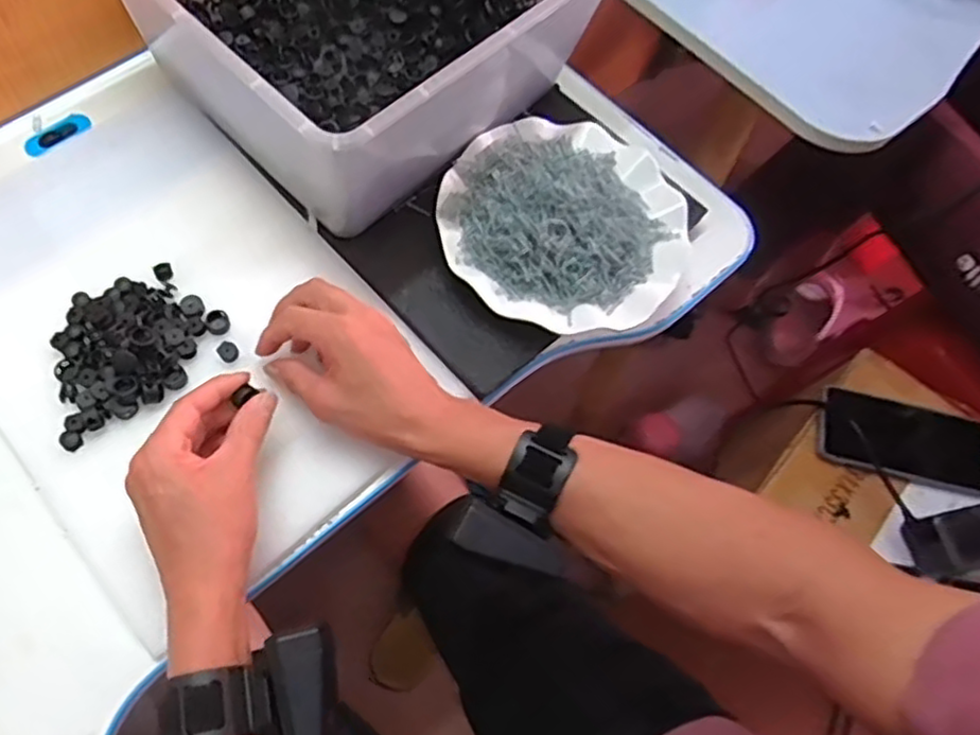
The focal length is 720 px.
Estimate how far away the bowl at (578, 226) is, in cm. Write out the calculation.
Edge pixels: (436, 224), (688, 224)
Physical size ≈ 19.0 cm
Apparent size = 688 - 436 = 252 px
Depth = focal length * physical size / apparent size = 720 * 19.0 / 252 = 54.3 cm
